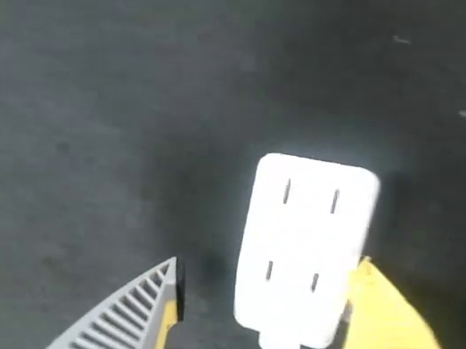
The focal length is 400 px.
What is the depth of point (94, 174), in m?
0.134
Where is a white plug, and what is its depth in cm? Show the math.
Position in the image: (312, 206)
Endpoints: (242, 246), (352, 268)
Apparent size = sqrt((352 - 242)**2 + (268 - 246)**2) = 112 px
Physical size ~ 2.9 cm
Depth = focal length * physical size / apparent size = 400 * 2.9 / 112 = 10.4 cm
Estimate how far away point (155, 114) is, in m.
0.129
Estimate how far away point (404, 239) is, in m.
0.121
